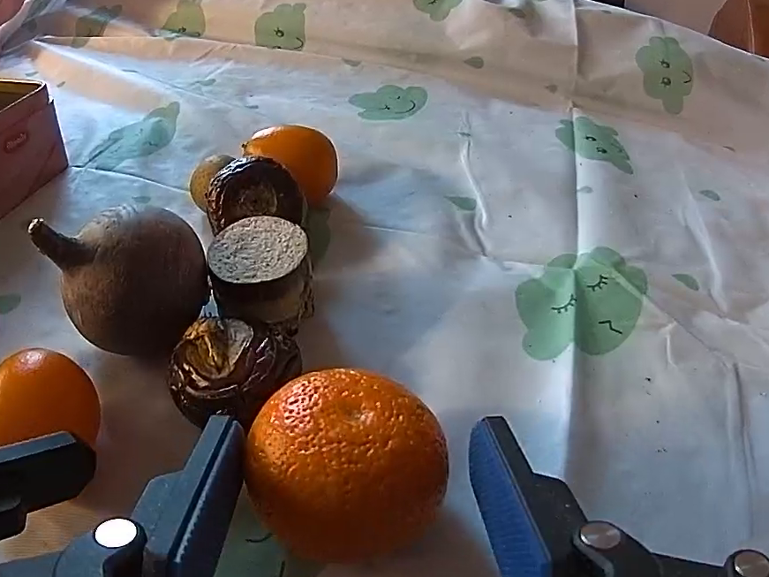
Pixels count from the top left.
Input: Before the grasp: does the small orange fruit located at (344, 453) fit within a 100 mm grip aperture?
Output: Yes.
Input: For the tiny orange fruit located at (305, 150) and the small orange fruit located at (344, 453), whose distance to the camera is larger? Reply in plain English.
Output: The tiny orange fruit, it's more distant.
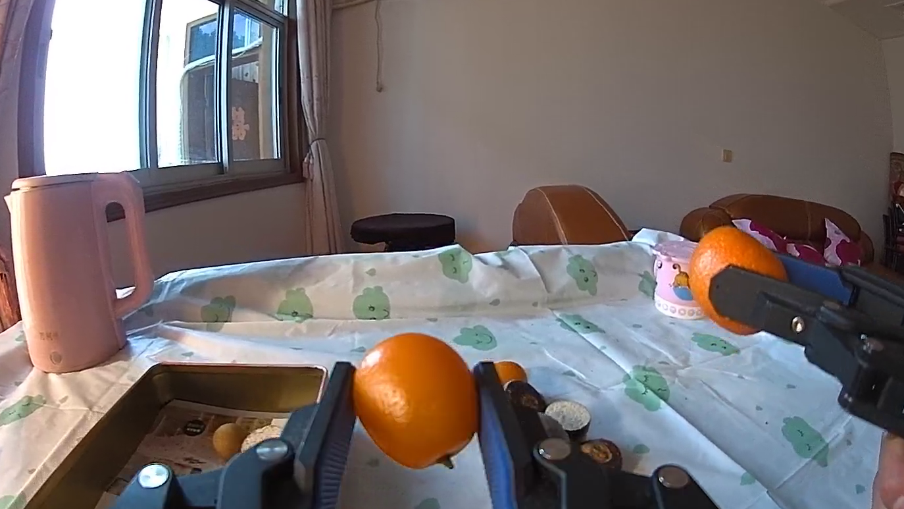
Input: For the small orange fruit located at (416, 401) and the pink kettle, whose distance to the camera is larger? Reply in plain English.
Output: The pink kettle, it's more distant.
